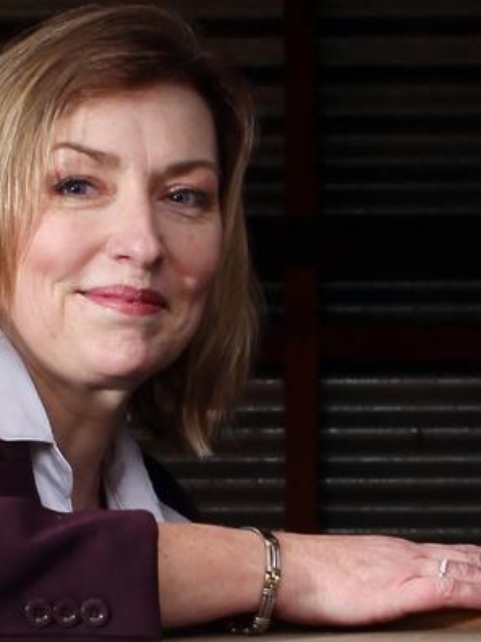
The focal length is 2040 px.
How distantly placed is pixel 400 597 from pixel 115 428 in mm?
870

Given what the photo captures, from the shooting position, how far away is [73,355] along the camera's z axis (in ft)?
9.49

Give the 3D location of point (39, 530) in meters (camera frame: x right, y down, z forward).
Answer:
(-0.21, 0.22, 2.19)

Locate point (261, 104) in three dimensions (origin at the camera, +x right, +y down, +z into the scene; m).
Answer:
(0.08, -0.84, 7.90)

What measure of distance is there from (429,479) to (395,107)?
1444 millimetres

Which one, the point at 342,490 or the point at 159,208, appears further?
the point at 342,490

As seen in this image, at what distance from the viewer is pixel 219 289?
11.1 ft

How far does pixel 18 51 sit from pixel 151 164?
0.98ft

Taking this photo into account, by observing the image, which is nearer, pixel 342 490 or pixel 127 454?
pixel 127 454

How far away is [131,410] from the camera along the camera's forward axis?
142 inches

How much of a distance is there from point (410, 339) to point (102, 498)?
4.64m

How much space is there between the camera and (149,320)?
2.88m

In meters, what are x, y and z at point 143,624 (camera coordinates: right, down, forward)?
(-0.10, 0.32, 2.18)

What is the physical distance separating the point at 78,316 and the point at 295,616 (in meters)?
0.60

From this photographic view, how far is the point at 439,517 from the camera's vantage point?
7.94 metres

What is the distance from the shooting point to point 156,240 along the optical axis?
2839 mm

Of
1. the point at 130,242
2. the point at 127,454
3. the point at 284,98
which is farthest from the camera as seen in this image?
the point at 284,98

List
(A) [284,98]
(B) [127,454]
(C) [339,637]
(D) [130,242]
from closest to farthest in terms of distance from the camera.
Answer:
(C) [339,637] → (D) [130,242] → (B) [127,454] → (A) [284,98]

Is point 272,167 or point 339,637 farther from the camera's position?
point 272,167

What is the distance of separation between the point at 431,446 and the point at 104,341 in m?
5.15

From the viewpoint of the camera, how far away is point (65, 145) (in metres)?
2.85

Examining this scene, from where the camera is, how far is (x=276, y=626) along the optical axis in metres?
2.58

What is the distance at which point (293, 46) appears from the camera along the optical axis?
7.69 metres
